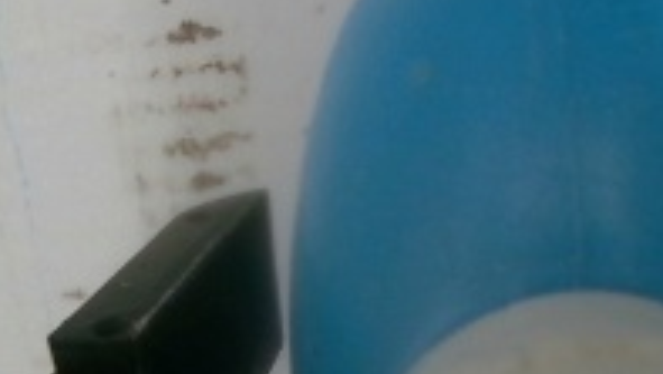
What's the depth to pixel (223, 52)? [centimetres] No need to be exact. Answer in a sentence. The depth is 23cm.
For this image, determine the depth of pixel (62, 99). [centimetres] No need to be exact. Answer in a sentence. That's 25cm.
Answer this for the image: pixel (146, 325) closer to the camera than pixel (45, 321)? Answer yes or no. yes
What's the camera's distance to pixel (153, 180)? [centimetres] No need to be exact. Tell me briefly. Maybe 24cm.
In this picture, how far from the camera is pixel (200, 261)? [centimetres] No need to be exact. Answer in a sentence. The depth is 9cm.
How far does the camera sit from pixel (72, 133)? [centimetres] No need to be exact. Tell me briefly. Roughly 25cm.
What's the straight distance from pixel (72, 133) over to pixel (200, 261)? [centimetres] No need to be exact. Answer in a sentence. I'd say 17cm.
